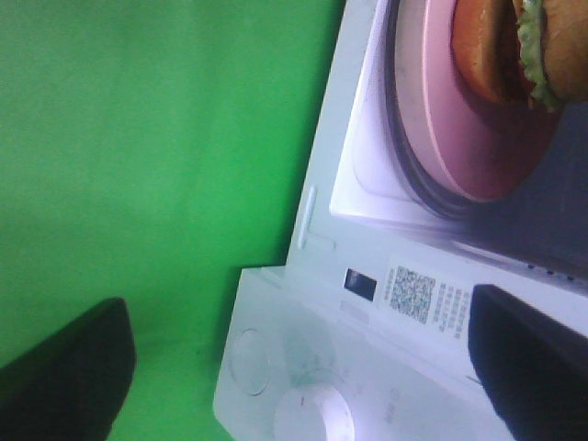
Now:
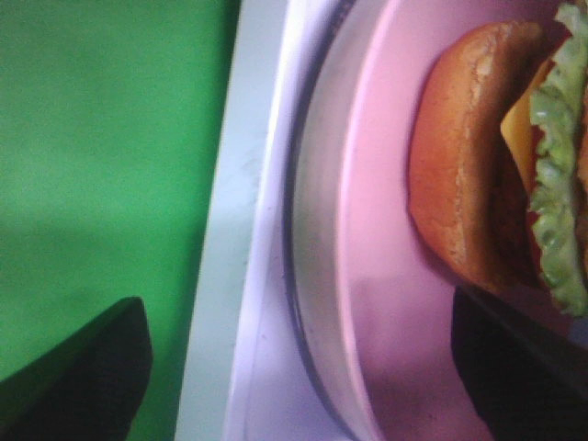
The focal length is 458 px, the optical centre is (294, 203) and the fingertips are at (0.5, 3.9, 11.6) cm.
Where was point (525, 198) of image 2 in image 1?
[516, 19]
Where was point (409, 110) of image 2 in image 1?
out of view
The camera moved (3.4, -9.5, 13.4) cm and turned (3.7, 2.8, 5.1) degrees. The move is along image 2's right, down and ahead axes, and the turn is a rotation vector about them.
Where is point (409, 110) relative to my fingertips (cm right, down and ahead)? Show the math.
Match in image 1: out of view, so can't triangulate
Depth by eye: about 17.7 cm
Right of the camera = (x - centre x) * depth / focal length = (409 - 294) * 17.7 / 458 = 4.4 cm
Down from the camera = (y - centre y) * depth / focal length = (110 - 203) * 17.7 / 458 = -3.6 cm
From the fingertips = (right, down, depth) - fingertips = (4.4, -3.6, 17.7) - (0.5, 3.9, 11.6) = (3.9, -7.5, 6.1) cm
Between the fingers? no
